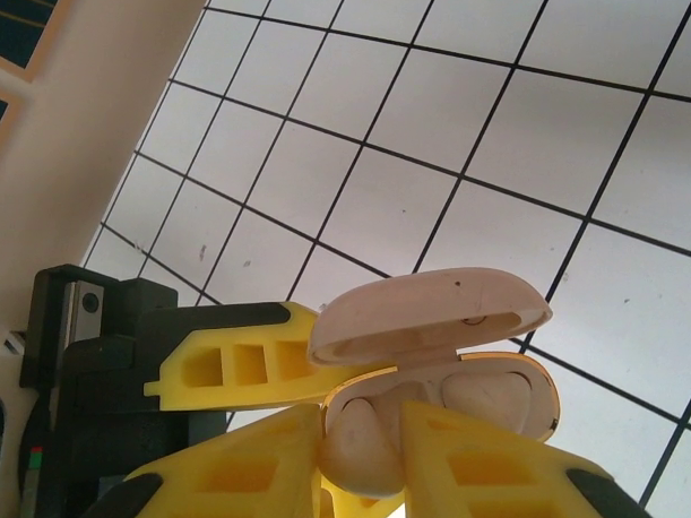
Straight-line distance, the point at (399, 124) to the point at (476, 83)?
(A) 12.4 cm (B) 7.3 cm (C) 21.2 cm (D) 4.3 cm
B
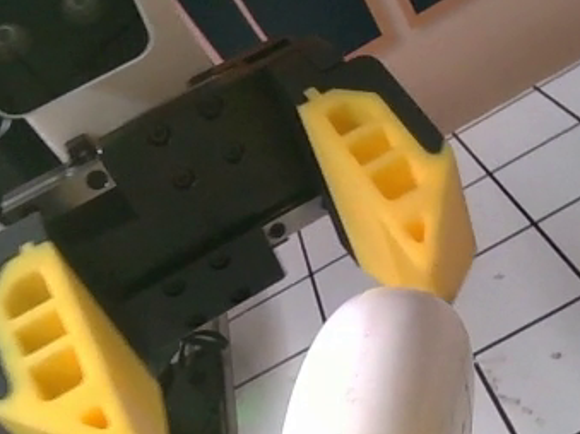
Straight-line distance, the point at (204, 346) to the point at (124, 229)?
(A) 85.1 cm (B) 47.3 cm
B
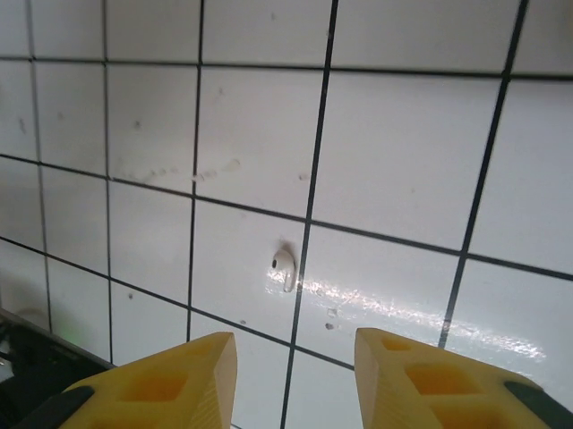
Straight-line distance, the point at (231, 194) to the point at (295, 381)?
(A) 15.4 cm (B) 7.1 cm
A
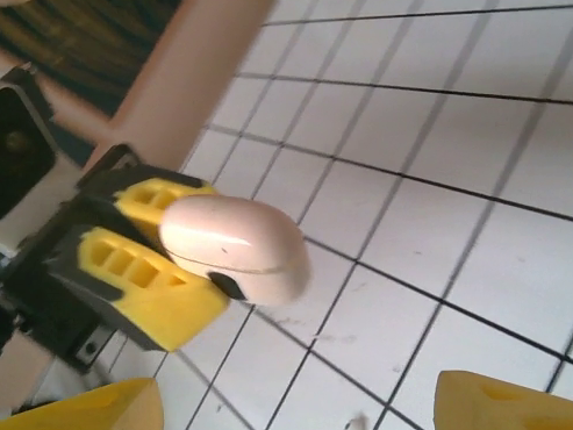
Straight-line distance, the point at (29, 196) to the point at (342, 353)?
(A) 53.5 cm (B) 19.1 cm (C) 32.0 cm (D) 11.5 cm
C
